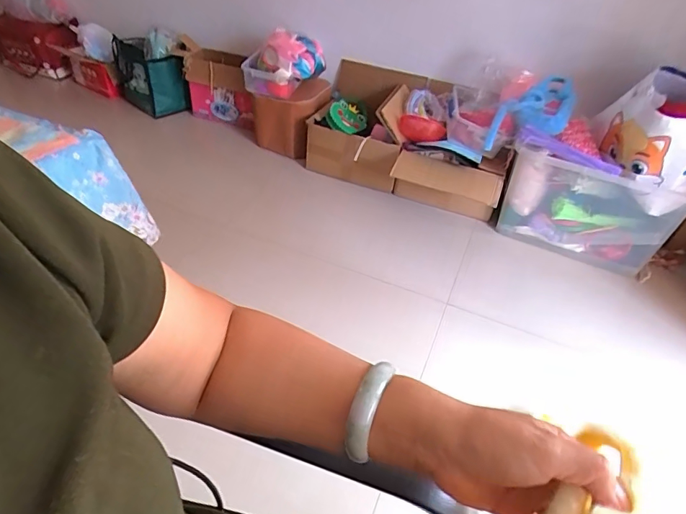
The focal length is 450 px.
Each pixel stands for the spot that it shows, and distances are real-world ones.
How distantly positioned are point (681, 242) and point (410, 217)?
891 mm

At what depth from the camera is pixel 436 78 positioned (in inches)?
66.14

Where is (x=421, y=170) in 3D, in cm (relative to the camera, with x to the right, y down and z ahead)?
(26.1, -28.5, 150.1)

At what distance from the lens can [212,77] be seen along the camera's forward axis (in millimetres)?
1846

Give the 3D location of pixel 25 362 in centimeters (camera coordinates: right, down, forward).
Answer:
(-12.9, 4.3, 18.5)

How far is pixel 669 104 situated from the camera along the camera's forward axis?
1.291m

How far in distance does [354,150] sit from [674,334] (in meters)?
1.143

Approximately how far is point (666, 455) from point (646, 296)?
17.96 inches

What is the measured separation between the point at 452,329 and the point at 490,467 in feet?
3.558

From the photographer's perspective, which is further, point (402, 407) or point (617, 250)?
point (617, 250)

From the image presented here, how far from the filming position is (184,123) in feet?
6.390

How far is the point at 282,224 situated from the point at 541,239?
0.875 meters

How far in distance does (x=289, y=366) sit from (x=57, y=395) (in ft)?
0.557

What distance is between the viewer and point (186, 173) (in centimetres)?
191.7

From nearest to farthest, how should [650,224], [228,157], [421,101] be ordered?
[650,224] < [421,101] < [228,157]

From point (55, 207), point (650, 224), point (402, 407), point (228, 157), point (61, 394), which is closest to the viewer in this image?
point (61, 394)

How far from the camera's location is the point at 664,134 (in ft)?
3.636

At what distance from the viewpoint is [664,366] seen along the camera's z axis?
123.6cm

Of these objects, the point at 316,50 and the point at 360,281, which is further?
the point at 316,50

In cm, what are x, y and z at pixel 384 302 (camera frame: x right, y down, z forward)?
(12.7, 14.1, 139.6)

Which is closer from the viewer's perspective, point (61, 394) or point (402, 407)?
point (61, 394)

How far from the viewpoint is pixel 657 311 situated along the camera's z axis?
4.416 ft

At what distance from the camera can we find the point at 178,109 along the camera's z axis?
6.376 feet
